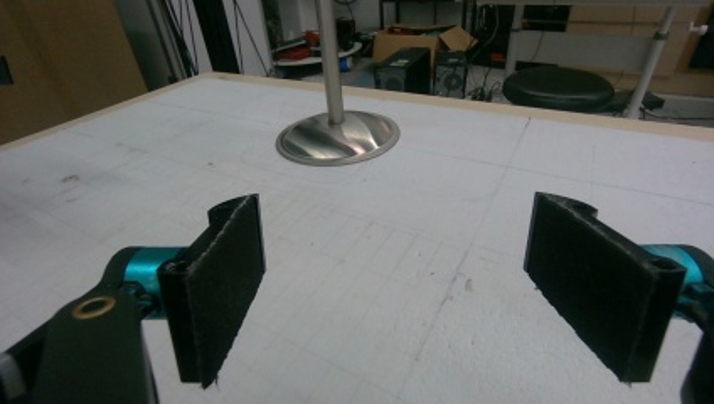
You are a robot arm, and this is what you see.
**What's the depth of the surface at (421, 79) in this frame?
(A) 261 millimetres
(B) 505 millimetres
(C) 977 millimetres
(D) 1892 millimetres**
(D)

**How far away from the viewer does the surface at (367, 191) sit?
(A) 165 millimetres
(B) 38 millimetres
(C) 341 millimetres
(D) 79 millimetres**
(C)

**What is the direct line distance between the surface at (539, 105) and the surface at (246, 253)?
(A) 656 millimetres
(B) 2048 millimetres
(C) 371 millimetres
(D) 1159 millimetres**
(D)

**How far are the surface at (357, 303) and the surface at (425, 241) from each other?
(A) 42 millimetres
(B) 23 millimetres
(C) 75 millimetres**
(C)

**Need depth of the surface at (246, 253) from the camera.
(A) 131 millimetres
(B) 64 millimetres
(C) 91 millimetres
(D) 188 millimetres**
(C)

